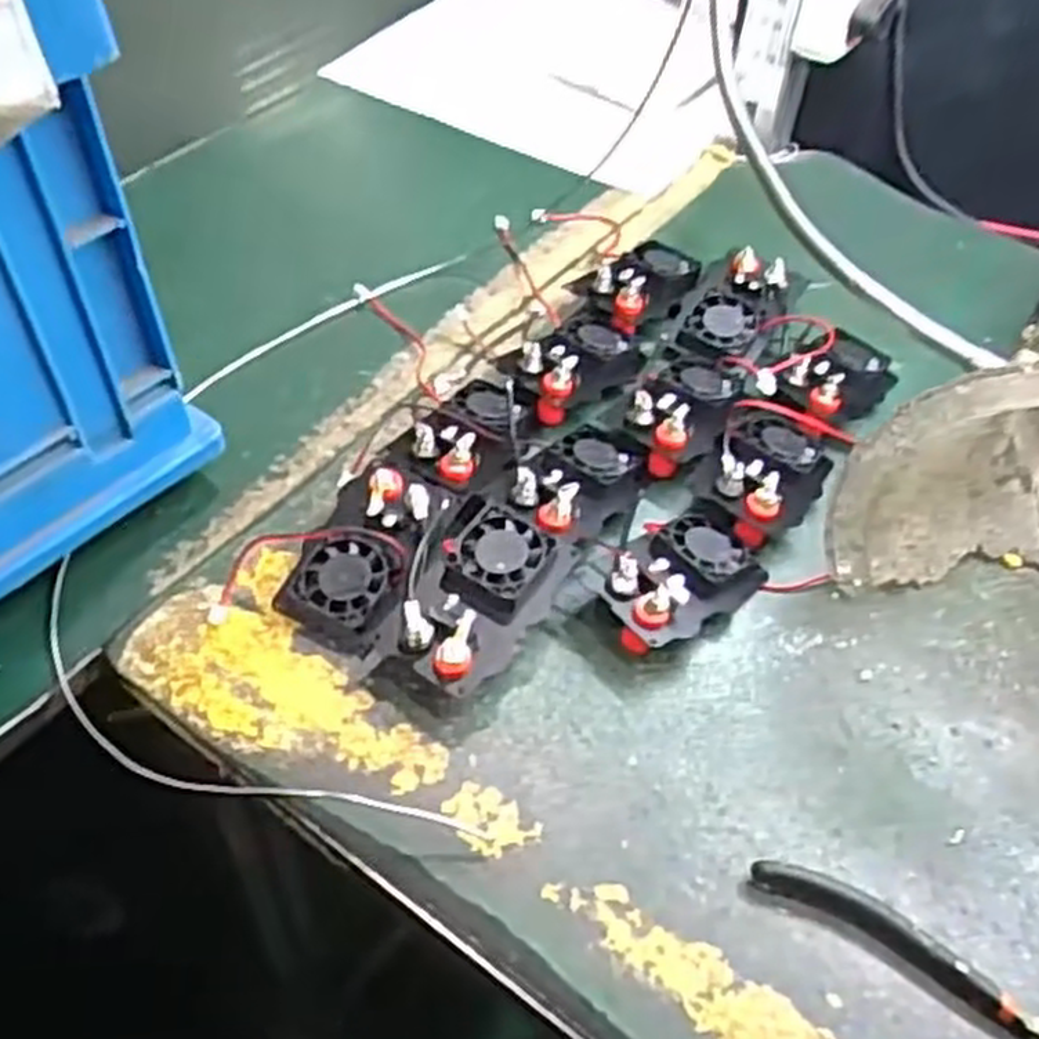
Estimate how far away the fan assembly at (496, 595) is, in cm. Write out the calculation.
Opposite edges: (527, 517), (426, 681)
True size ≈ 8.8 cm
Size in pixels = sqrt((527 - 426)^2 + (681 - 517)^2) = 193 px
Focal length ≈ 1060 px
Distance from the camera = focal length * true size / size in pixels = 1060 * 8.8 / 193 = 48.3 cm
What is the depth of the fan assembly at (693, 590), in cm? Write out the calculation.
Opposite edges: (621, 647), (758, 559)
True size ≈ 7.8 cm
Size in pixels = sqrt((758 - 621)^2 + (647 - 559)^2) = 163 px
Distance from the camera = focal length * true size / size in pixels = 1060 * 7.8 / 163 = 50.7 cm
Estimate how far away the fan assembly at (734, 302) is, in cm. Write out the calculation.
Opposite edges: (778, 257), (705, 356)
True size ≈ 7.2 cm
Size in pixels = sqrt((778 - 705)^2 + (356 - 257)^2) = 123 px
Distance from the camera = focal length * true size / size in pixels = 1060 * 7.2 / 123 = 62.0 cm
